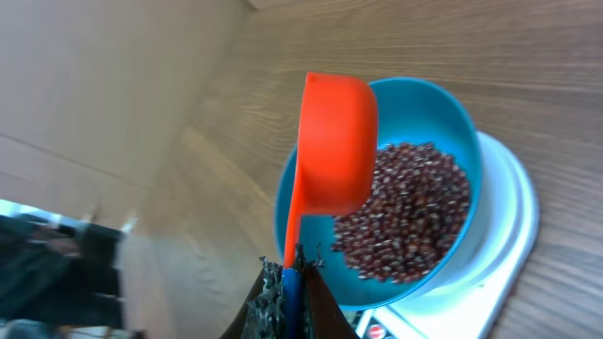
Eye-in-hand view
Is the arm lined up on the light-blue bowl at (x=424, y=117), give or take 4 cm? No.
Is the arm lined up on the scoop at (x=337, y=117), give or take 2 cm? No.
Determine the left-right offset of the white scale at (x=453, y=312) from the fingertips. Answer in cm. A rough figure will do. Right: 11 cm.
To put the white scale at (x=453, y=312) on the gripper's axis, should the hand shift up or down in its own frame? Down.
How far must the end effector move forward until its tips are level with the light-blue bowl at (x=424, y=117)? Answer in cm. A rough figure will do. 17 cm.
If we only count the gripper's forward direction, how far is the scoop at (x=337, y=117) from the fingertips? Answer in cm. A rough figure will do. 4 cm.
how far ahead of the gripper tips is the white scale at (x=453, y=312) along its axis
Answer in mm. 80 mm.
